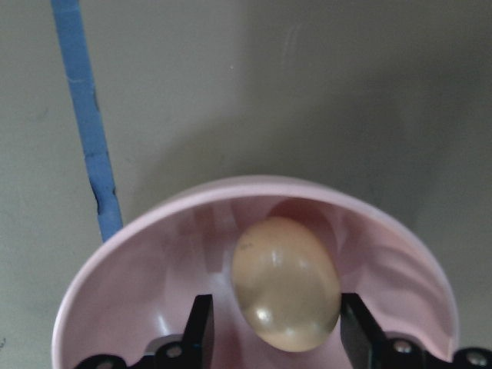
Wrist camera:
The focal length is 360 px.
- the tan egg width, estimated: 3.9 centimetres
